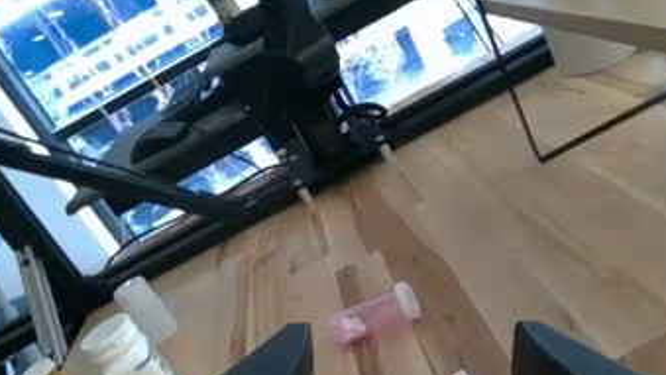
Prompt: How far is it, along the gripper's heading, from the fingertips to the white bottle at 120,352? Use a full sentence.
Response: To be level with the white bottle at 120,352, the gripper must still advance 29.0 cm.

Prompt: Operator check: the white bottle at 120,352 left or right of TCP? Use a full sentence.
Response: With the gripper as reference, the white bottle at 120,352 sits to the left.

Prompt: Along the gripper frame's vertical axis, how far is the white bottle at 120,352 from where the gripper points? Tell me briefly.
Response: It's 17.3 cm down in the gripper's frame.

